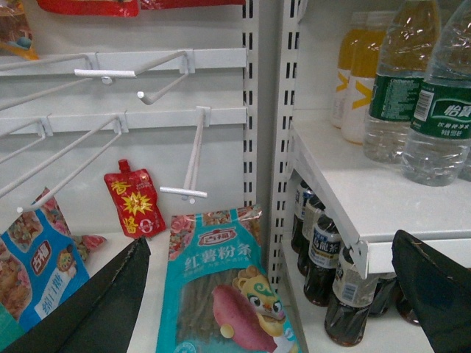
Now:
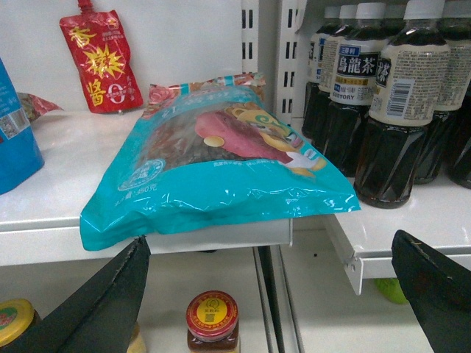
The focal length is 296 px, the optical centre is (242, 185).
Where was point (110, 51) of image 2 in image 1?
[142, 195]
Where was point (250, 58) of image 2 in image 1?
[250, 191]
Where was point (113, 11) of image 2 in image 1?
[144, 169]
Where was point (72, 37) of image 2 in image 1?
[113, 187]
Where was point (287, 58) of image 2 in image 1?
[279, 192]
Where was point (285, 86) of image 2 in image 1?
[278, 209]
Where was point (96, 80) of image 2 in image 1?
[131, 217]
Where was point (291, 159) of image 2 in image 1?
[276, 345]
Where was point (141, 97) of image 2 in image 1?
[164, 223]
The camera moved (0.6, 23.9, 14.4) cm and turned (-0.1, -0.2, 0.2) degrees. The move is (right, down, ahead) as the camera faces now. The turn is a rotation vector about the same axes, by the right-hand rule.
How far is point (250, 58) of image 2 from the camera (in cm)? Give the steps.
In image 1: (250, 191)
Lens distortion: small
With the camera's turn undone = (250, 191) rotated by (0.1, 0.2, -0.2) degrees = (251, 190)
Disparity in y = 190 - 58 = 132 px
Pixels from centre = 190 - 185 = 5 px
Depth = (focal length * move down - pixels from centre * move ahead) / disparity = (296 * 23.9 - 5 * 14.4) / 132 = (7074.4 - 72) / 132 = 7002.4 / 132 = 53.0 cm
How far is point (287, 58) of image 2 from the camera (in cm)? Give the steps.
In image 1: (279, 192)
Lens distortion: small
With the camera's turn undone = (279, 192) rotated by (0.1, 0.2, -0.2) degrees = (280, 191)
Disparity in y = 191 - 58 = 133 px
Pixels from centre = 191 - 185 = 6 px
Depth = (focal length * move down - pixels from centre * move ahead) / disparity = (296 * 23.9 - 6 * 14.4) / 133 = (7074.4 - 86.4) / 133 = 6988 / 133 = 52.5 cm
